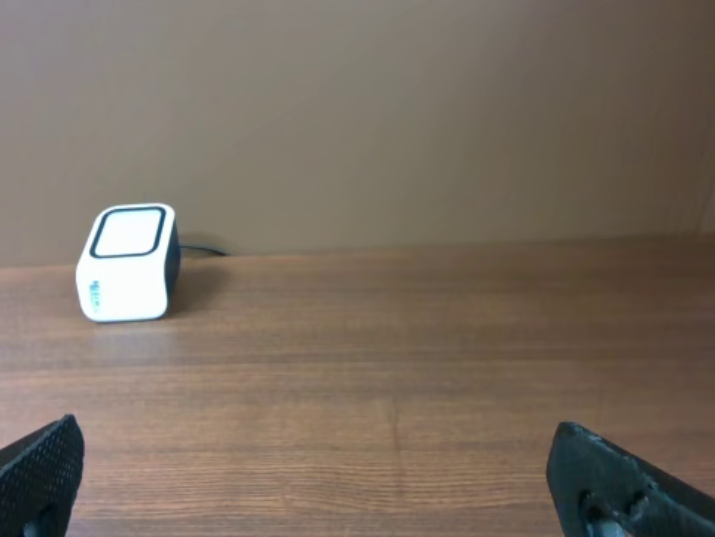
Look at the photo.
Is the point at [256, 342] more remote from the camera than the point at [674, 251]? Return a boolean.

False

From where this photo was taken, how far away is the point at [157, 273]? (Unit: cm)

Roughly 46.9cm

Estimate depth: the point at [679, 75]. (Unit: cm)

Roughly 60.1cm

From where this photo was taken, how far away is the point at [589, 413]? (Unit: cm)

Roughly 37.5cm

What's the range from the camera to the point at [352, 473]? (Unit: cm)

Roughly 31.9cm

